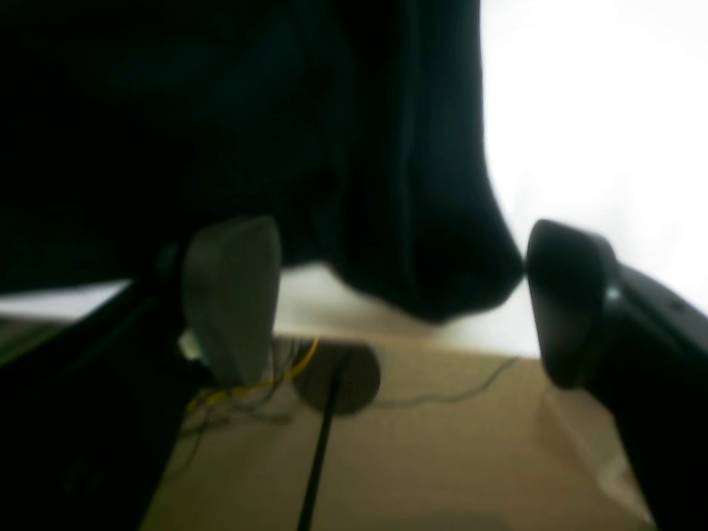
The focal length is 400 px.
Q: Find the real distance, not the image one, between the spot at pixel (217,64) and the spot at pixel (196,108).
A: roughly 1.6 cm
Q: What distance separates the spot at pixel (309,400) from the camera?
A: roughly 96.5 cm
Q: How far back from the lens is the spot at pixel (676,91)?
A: roughly 13.7 cm
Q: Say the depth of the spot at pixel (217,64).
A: roughly 13.8 cm
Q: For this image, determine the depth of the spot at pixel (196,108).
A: roughly 14.2 cm
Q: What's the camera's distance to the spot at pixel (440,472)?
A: roughly 99.2 cm
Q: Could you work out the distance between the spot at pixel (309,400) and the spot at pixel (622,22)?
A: roughly 94.6 cm
